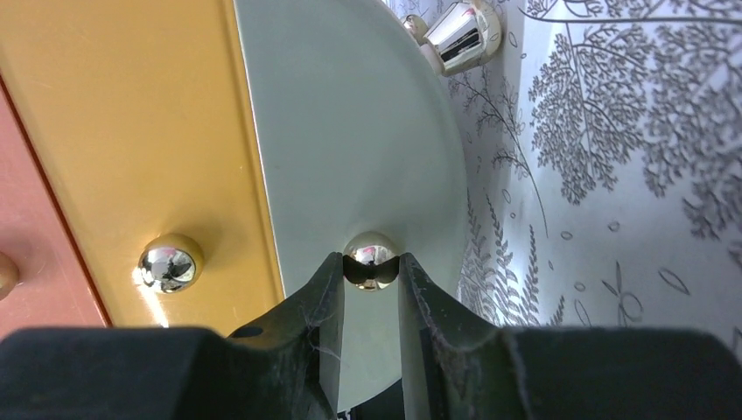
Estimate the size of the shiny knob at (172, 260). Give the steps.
Real size ≈ 2.3 cm
Edge pixels: (156, 290), (186, 236)
Size in pixels = sqrt((186 - 156)^2 + (290 - 236)^2) = 62 px
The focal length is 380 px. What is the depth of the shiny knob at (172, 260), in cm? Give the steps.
Depth = focal length * real size / size in pixels = 380 * 2.3 / 62 = 14.1 cm
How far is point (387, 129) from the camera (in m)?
0.138
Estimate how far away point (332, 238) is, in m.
0.154
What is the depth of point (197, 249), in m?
0.150
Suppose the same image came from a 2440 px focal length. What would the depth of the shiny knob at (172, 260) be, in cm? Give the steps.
Depth = focal length * real size / size in pixels = 2440 * 2.3 / 62 = 90.5 cm
